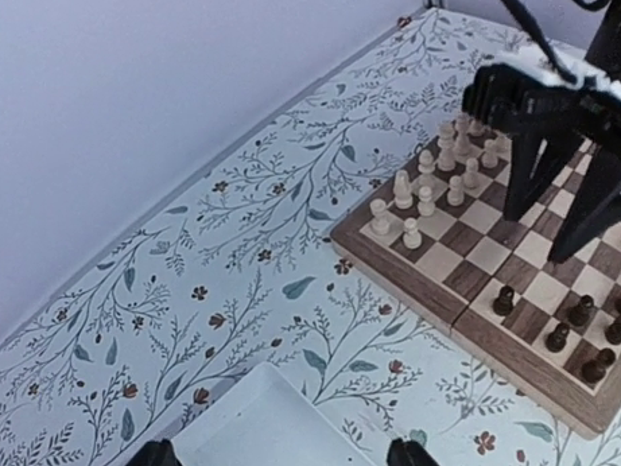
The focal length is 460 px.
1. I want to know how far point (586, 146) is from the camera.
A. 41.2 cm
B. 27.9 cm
A
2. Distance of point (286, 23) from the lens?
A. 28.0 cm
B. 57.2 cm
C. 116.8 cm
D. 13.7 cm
B
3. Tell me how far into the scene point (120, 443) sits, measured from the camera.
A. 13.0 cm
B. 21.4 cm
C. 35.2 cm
C
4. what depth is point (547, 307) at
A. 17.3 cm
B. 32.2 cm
B
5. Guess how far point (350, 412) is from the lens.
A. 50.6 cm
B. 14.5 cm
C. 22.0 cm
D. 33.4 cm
D
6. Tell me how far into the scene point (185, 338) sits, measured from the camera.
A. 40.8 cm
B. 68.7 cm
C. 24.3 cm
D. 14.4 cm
A
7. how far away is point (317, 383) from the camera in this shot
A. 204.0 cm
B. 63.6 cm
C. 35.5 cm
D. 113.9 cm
C
